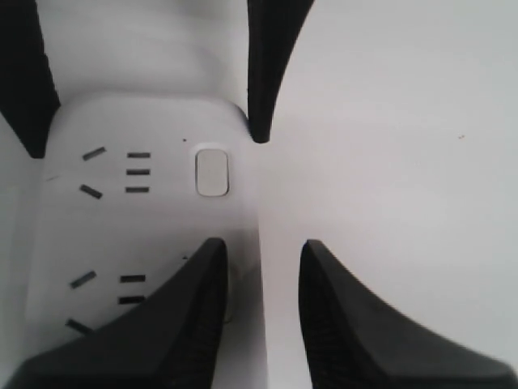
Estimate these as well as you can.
right of the claw: the strip at (x=91, y=275)?
no
